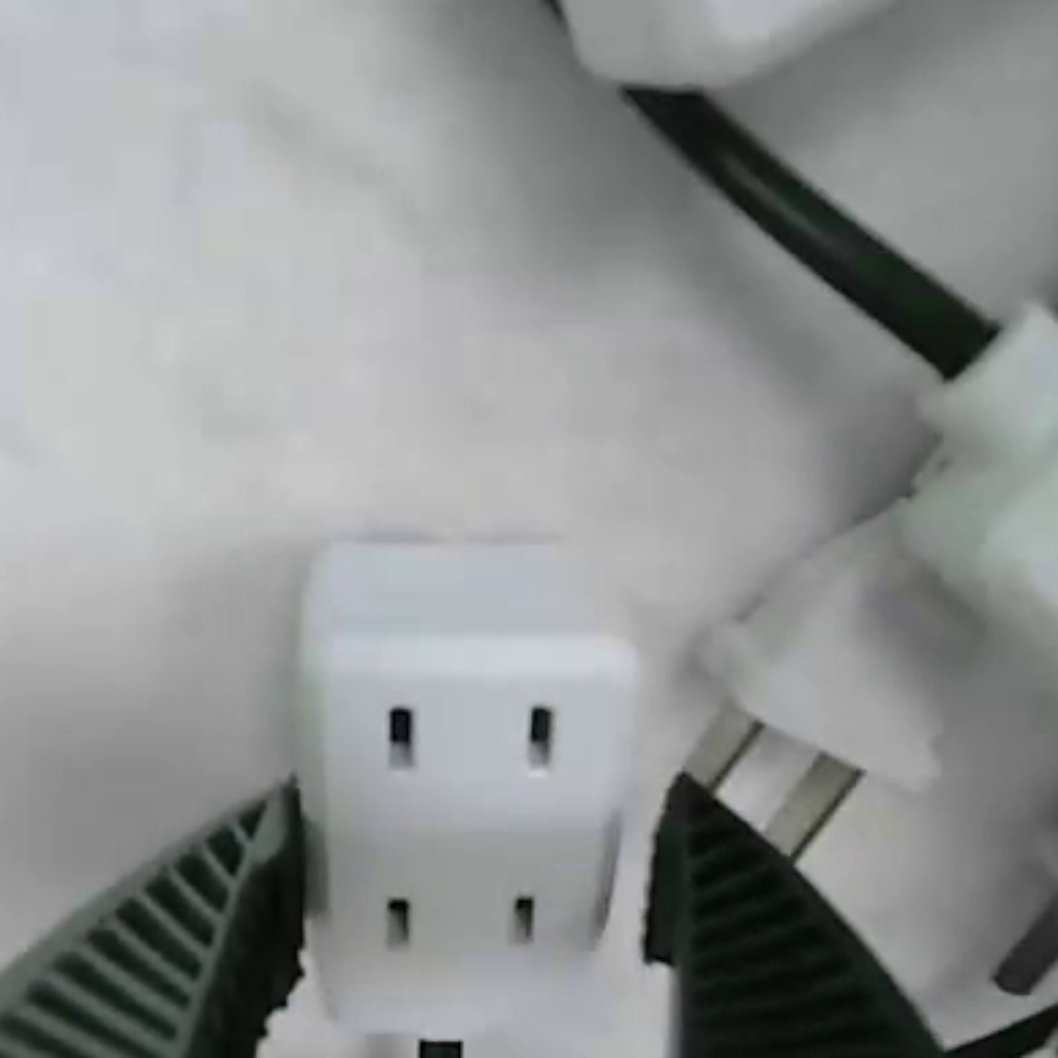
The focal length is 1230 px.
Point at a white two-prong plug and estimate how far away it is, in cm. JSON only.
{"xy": [846, 653], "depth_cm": 12.3}
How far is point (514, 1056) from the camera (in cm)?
16.1
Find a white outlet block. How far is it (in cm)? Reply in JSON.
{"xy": [464, 740], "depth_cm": 10.8}
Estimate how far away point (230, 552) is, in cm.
12.8
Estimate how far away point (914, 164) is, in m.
0.11
